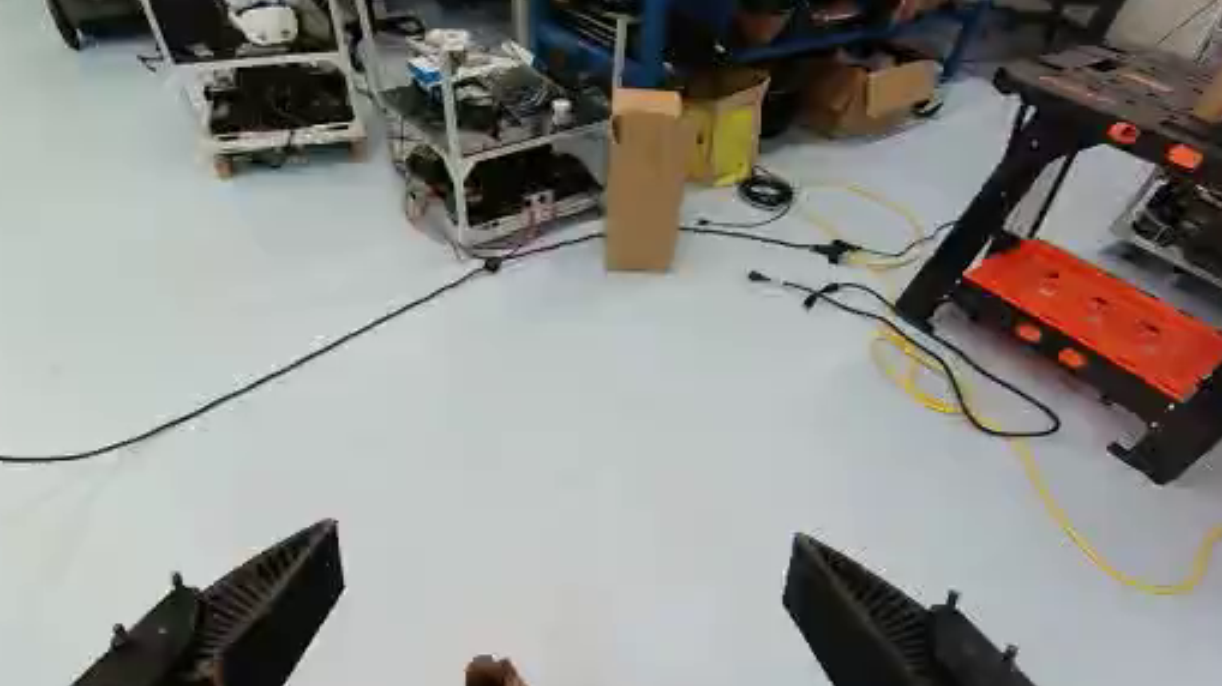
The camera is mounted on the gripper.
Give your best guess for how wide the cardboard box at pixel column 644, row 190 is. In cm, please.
My estimate is 19.8 cm.
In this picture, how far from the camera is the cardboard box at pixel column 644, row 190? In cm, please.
Maybe 153.7 cm.
